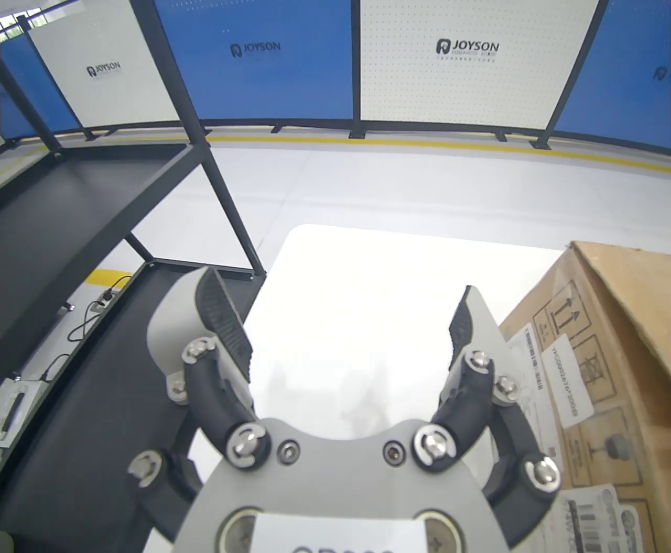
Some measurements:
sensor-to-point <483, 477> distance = 0.21 metres.
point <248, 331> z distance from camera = 0.31 metres.
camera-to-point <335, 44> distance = 1.67 metres.
